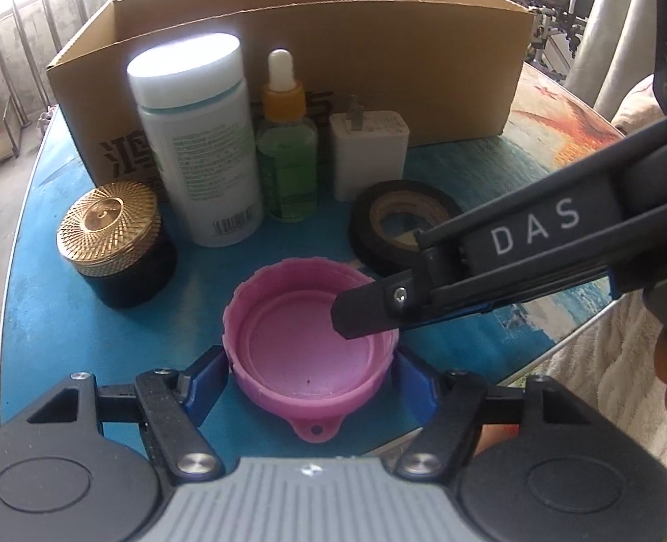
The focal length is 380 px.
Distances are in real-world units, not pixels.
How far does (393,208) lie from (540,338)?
0.344 feet

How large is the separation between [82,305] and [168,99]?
0.122m

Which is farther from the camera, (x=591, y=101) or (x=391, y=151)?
(x=591, y=101)

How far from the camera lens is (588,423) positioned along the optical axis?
69 millimetres

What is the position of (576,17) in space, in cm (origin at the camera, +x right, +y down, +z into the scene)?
(79.2, -79.0, 81.8)

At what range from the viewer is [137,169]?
0.618 ft

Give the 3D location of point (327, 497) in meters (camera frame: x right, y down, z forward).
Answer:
(0.000, 0.036, 0.053)

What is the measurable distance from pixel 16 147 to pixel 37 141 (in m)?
0.094

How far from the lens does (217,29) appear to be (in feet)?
0.474

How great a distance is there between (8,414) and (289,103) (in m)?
0.209

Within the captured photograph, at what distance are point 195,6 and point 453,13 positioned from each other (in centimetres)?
24.3

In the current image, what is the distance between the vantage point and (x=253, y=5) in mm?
293

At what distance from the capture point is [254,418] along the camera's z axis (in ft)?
0.471

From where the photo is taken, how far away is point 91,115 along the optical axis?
0.497ft

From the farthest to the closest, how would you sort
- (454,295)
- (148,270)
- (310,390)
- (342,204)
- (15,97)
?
(15,97) → (342,204) → (148,270) → (310,390) → (454,295)

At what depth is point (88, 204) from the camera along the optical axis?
158 mm

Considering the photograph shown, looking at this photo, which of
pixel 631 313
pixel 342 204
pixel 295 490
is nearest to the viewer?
pixel 295 490

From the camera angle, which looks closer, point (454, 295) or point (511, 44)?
point (454, 295)

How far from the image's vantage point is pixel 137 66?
0.403 feet

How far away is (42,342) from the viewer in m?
0.156

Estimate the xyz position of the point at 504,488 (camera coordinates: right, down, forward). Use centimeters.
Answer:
(2.9, 3.6, 5.1)

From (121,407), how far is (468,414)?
8.8cm
